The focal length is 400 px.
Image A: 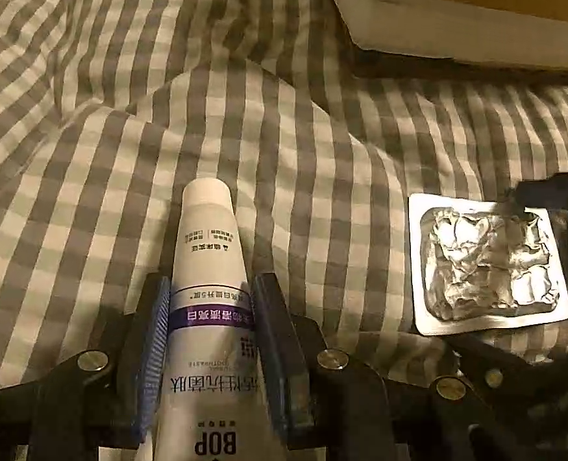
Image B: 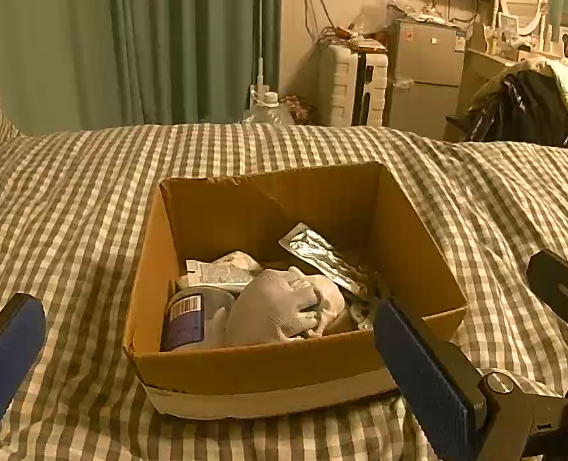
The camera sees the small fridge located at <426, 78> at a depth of 181.5 cm.
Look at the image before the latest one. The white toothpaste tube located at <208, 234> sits 13.4 cm from the camera.
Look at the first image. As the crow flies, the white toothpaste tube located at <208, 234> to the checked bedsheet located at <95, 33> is 16.0 cm.
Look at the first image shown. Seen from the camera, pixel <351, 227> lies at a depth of 18.2 cm.
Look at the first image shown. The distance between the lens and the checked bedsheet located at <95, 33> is 19.9 cm.
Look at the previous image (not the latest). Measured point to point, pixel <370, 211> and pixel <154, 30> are 15.5 cm apart.
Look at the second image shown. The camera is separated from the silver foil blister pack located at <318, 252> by 35.5 cm.
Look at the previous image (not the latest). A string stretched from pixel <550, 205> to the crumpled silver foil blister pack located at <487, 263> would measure 5.0 cm.
